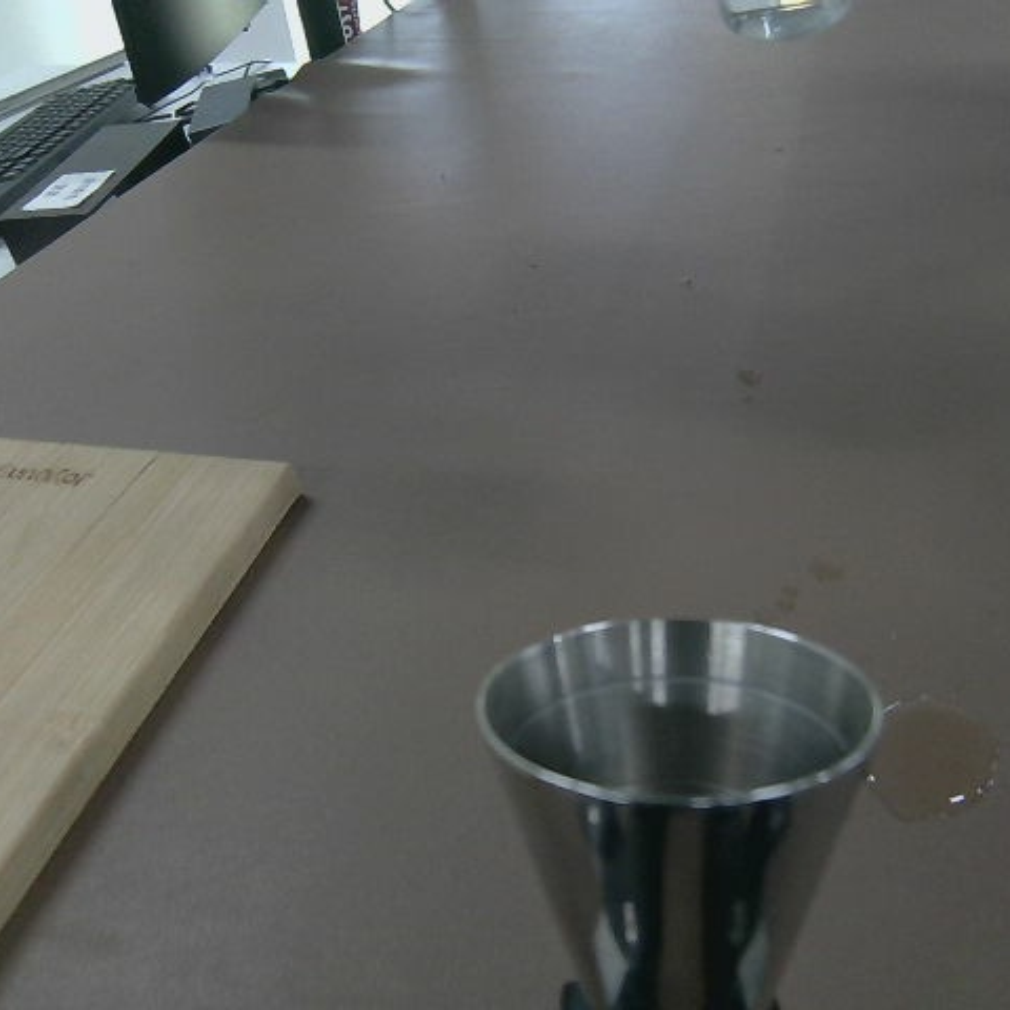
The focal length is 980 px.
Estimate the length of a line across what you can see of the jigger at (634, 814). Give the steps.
Real size ≈ 3.9 cm
Edges: (516, 814), (844, 814)
Size in the image = 844 - 516 = 328 px
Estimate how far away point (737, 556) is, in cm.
37.9
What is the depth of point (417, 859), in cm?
28.8
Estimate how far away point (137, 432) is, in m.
0.48
